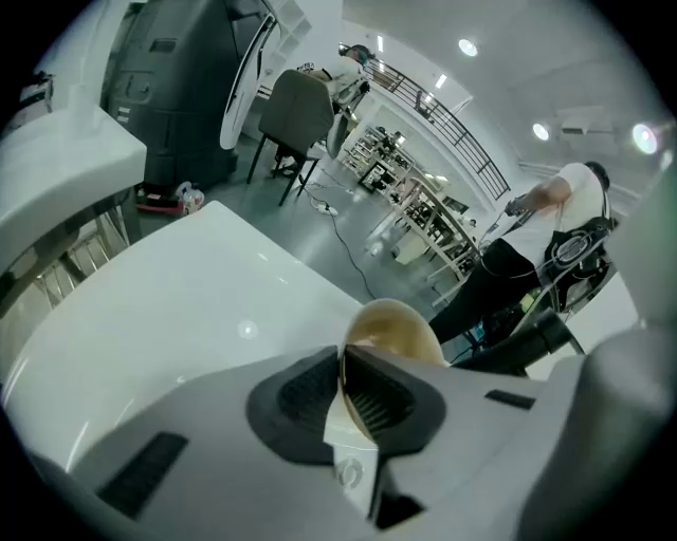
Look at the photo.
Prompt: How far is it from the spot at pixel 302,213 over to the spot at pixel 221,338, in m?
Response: 1.189 meters or so.

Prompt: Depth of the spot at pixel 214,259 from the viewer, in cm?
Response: I'd say 11.2 centimeters.

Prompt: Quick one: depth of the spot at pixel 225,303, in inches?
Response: That's 4.0 inches.

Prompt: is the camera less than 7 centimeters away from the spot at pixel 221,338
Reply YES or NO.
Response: NO.

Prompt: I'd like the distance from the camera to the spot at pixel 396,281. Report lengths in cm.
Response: Looks like 141.2 centimeters.

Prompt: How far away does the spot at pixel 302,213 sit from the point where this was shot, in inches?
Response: The spot at pixel 302,213 sits about 45.7 inches away.

